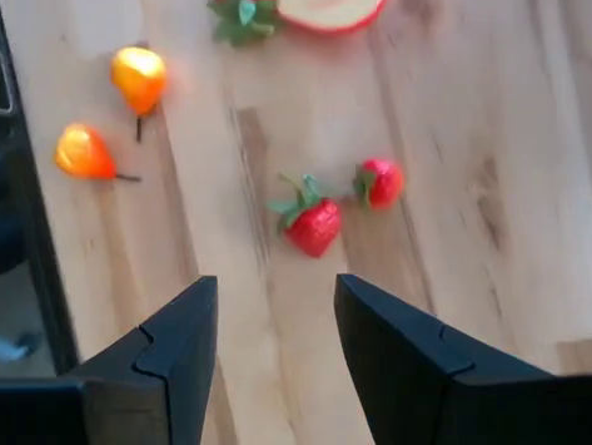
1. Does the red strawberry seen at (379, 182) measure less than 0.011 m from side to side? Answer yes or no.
No.
